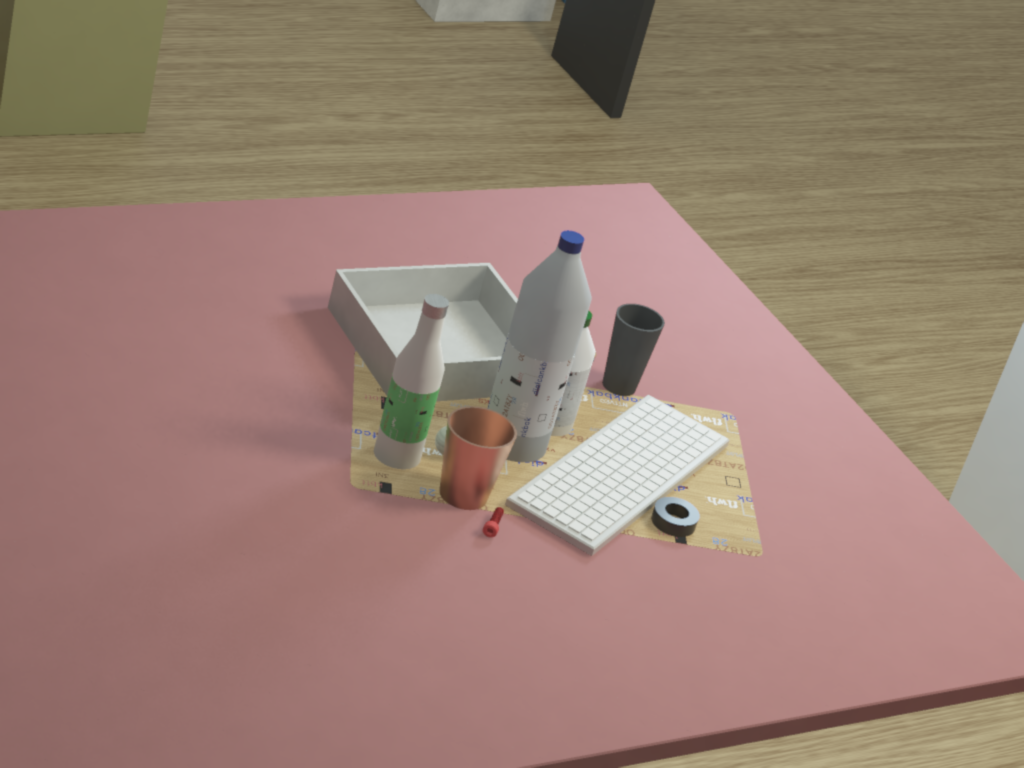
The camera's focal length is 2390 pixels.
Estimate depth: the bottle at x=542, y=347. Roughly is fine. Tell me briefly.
2.9 m.
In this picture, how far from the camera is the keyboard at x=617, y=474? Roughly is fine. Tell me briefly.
Estimated at 3.0 m.
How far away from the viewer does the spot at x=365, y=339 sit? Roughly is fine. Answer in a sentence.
The spot at x=365, y=339 sits about 3.1 m away.
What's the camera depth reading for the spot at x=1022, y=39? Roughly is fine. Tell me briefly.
About 6.8 m.
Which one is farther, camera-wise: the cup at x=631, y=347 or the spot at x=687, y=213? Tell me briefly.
Looks like the spot at x=687, y=213.
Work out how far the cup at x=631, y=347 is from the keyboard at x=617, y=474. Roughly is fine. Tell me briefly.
Close to 0.2 m.
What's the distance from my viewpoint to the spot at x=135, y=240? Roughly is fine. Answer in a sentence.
It's 3.3 m away.
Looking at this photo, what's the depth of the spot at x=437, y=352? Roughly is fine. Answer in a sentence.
Its depth is about 2.9 m.
